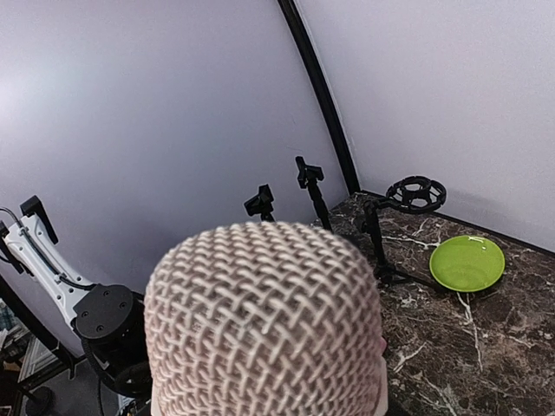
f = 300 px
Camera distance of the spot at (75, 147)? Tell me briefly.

Seen from the camera, the spot at (75, 147) lies at a depth of 0.558 meters.

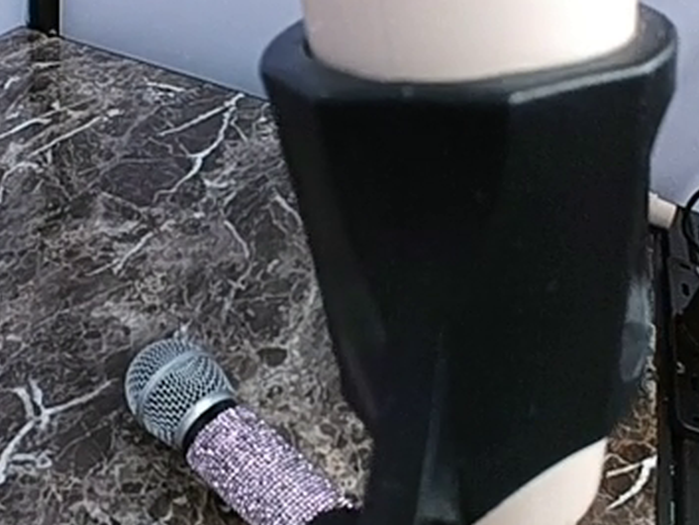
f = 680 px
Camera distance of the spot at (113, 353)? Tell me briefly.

Seen from the camera, the spot at (113, 353) lies at a depth of 0.371 meters.

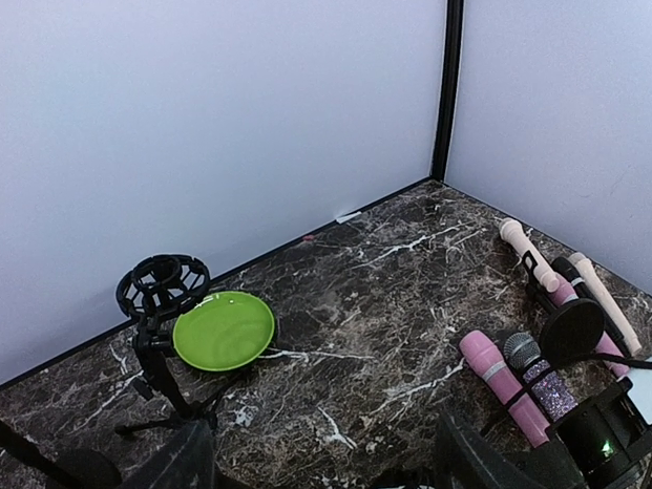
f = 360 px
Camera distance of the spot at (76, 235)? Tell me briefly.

Seen from the camera, the spot at (76, 235) lies at a depth of 0.428 meters.

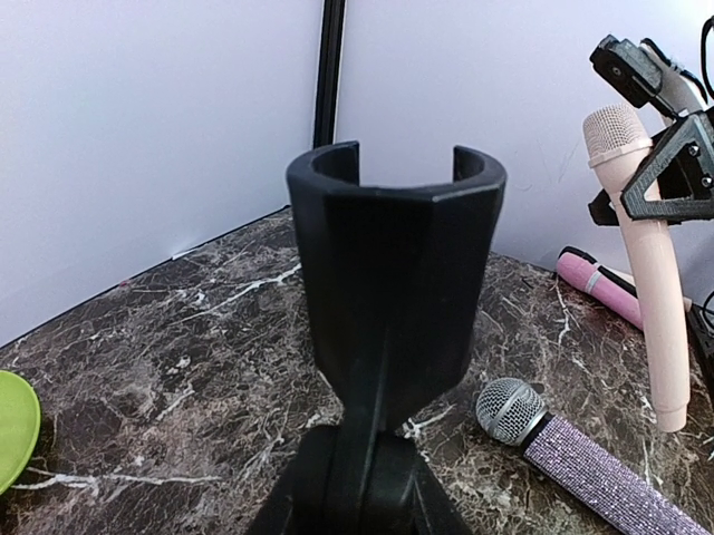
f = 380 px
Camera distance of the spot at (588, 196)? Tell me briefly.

Seen from the camera, the spot at (588, 196) lies at a depth of 0.541 meters.

